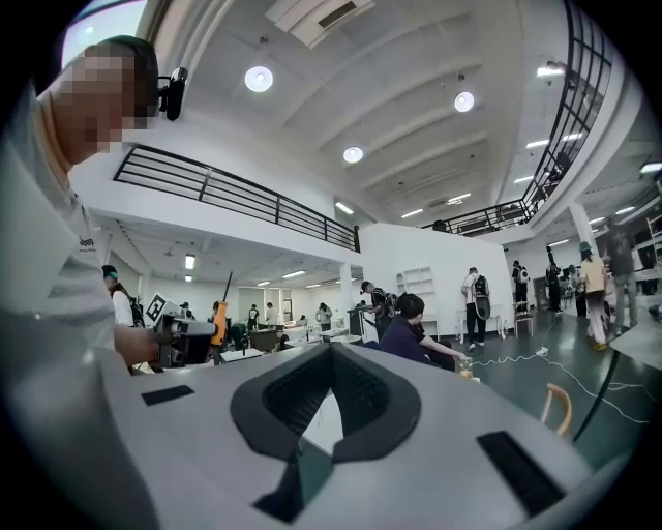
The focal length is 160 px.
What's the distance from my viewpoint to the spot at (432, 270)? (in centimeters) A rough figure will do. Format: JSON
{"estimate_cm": 356}
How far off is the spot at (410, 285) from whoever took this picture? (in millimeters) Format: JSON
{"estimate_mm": 3839}
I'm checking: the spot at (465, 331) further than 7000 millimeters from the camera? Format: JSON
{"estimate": false}
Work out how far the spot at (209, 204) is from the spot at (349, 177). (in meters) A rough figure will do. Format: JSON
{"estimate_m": 5.20}
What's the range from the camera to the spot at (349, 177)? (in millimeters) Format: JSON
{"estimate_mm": 5723}
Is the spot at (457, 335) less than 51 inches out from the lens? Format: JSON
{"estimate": false}
